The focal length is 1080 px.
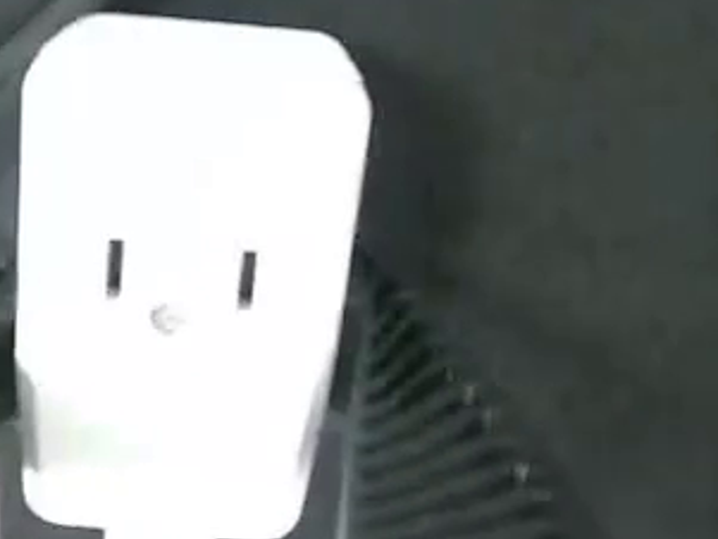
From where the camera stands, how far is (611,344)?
13.5 cm

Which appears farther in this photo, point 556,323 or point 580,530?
point 556,323

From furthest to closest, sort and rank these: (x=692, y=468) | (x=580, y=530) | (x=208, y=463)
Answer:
(x=692, y=468) > (x=208, y=463) > (x=580, y=530)

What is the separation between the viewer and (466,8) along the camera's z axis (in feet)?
0.380

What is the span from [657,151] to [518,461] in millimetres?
44

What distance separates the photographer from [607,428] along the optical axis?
0.458ft

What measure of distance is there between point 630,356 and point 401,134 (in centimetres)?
3.9

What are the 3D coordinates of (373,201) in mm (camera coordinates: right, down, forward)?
(2, -8, 125)

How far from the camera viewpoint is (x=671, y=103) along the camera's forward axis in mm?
123

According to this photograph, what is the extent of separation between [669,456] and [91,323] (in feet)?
0.245

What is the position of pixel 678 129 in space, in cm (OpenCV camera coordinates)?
(3.5, -1.6, 12.4)

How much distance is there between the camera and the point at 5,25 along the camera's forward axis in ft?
0.364

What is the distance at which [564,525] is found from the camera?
0.093m

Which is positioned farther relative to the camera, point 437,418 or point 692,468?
point 692,468

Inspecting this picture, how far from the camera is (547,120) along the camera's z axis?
0.122 meters

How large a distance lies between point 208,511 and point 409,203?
40 mm

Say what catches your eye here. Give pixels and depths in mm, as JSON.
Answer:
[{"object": "white two-slot socket", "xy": [175, 280], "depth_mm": 105}]

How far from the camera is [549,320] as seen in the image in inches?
5.22
